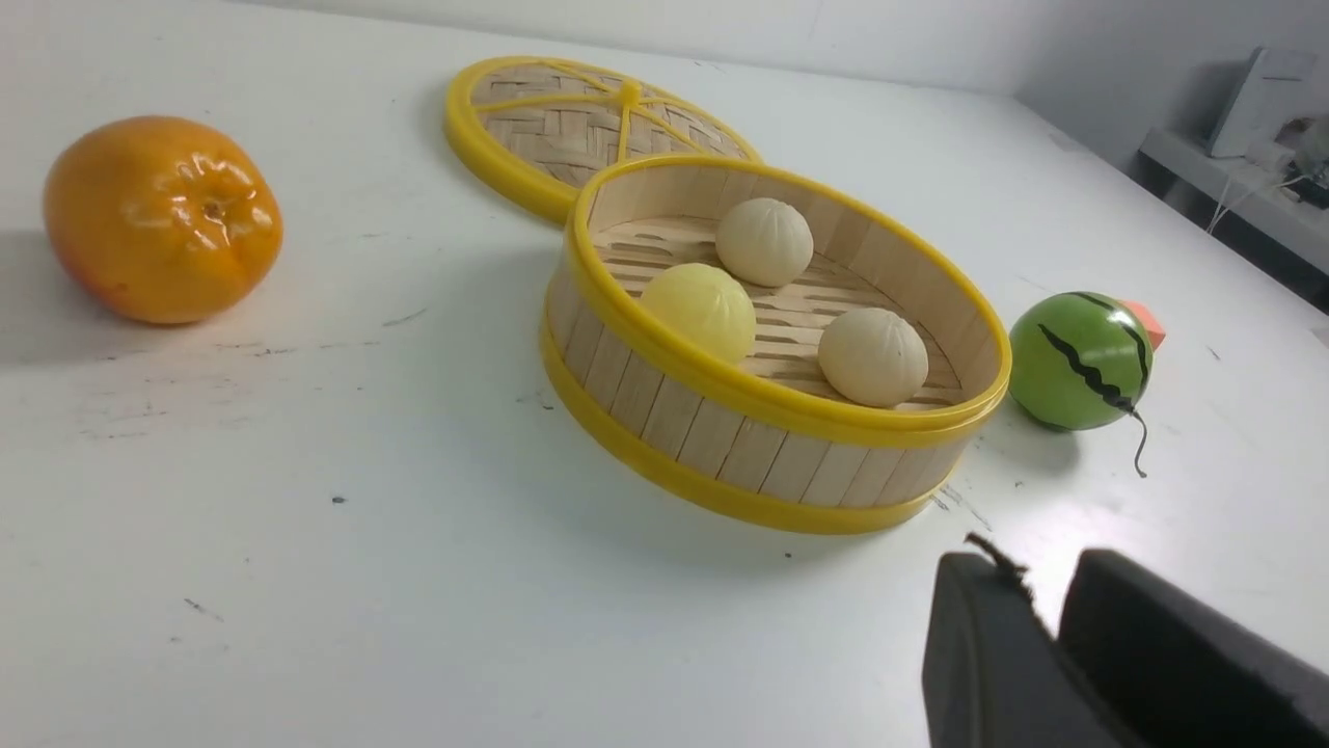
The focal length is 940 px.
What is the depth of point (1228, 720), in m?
0.084
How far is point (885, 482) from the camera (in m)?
0.395
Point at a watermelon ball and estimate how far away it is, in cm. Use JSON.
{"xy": [1082, 349], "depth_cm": 48.8}
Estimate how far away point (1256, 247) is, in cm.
132.3
